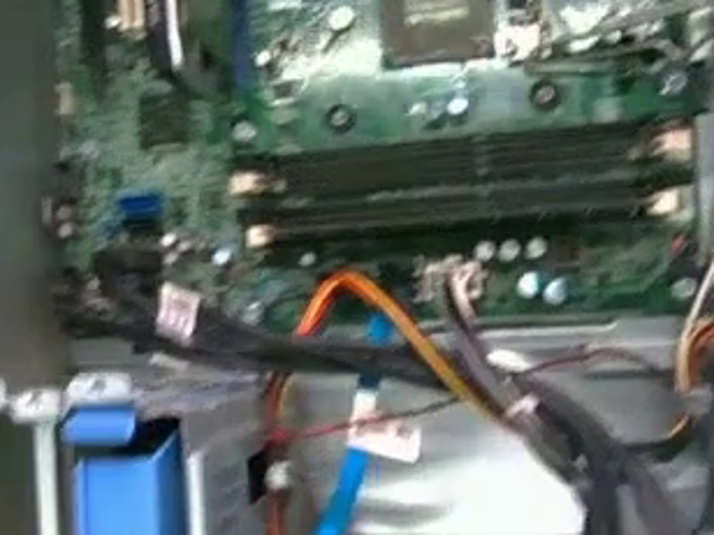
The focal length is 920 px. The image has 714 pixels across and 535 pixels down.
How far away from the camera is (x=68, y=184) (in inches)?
14.70

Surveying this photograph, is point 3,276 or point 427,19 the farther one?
point 427,19

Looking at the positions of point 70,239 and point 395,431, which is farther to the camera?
point 70,239

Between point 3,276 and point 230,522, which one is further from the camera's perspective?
point 3,276

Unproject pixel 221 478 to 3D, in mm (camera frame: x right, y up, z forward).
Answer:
(-38, -59, 250)

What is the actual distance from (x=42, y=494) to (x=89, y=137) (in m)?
0.193

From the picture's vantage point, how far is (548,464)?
290 millimetres

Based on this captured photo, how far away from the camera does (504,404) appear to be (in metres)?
0.294

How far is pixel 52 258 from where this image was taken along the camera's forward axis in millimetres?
366

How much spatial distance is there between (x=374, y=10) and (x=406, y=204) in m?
0.078

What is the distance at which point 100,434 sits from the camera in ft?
0.725

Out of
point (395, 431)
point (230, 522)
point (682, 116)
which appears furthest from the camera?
point (682, 116)

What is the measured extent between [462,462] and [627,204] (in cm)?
11.5

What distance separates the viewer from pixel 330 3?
36.9cm

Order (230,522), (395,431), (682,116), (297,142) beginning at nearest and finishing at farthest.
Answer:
(230,522), (395,431), (682,116), (297,142)

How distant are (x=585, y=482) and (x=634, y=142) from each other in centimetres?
12.6

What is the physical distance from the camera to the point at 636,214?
33.8 centimetres

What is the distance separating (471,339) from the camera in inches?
11.94

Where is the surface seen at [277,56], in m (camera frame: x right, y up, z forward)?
(-0.032, 0.083, 0.371)

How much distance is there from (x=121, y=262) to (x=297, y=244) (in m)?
0.068

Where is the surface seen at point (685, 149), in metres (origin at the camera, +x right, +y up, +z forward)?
(0.109, 0.039, 0.332)

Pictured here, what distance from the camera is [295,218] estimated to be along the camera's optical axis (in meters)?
0.353

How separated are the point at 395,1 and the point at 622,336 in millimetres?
151
